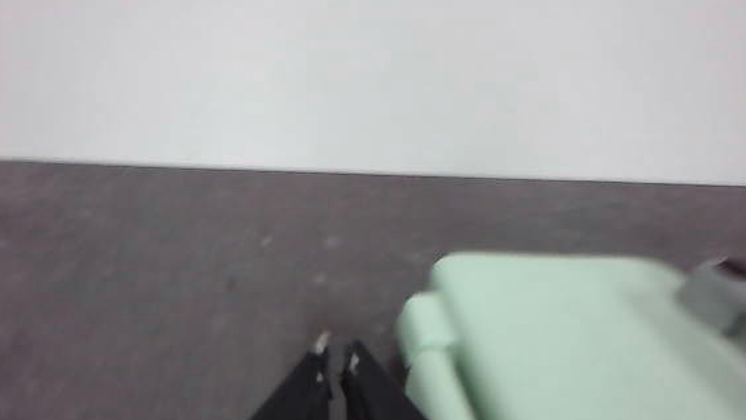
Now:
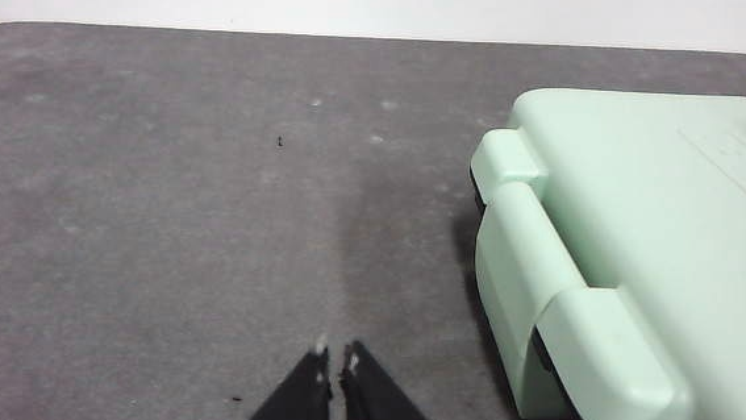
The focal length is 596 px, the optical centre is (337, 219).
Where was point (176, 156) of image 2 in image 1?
[134, 302]
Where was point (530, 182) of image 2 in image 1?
[446, 348]
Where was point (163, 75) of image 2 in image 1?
[122, 215]
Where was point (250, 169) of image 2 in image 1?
[204, 314]
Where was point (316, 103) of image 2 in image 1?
[266, 242]
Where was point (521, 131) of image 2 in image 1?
[439, 297]
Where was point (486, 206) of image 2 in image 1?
[408, 369]
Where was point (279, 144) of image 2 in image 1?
[232, 286]
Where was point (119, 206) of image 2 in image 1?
[79, 359]
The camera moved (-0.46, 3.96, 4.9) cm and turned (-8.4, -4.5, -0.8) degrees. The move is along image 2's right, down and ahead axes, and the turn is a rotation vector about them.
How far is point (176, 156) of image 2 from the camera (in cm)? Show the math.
In image 1: (134, 302)
Lens distortion: small
Without the rotation = (134, 302) rotated by (8.4, 4.5, 0.8) degrees = (186, 211)
Disparity in y = 211 - 156 = 55 px
Pixels from centre = 211 - 219 = -8 px
Depth = (focal length * move down - pixels from centre * move ahead) / disparity = (596 * 3.96 - (-8) * 4.9) / 55 = (2360.16 - (-39.2)) / 55 = 2399.36 / 55 = 43.6 cm
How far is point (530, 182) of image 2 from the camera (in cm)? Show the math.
In image 1: (446, 348)
Lens distortion: small
Without the rotation = (446, 348) rotated by (8.4, 4.5, 0.8) degrees = (491, 262)
Disparity in y = 262 - 182 = 80 px
Pixels from centre = 262 - 219 = 43 px
Depth = (focal length * move down - pixels from centre * move ahead) / disparity = (596 * 3.96 - 43 * 4.9) / 80 = (2360.16 - 210.7) / 80 = 2149.46 / 80 = 26.9 cm
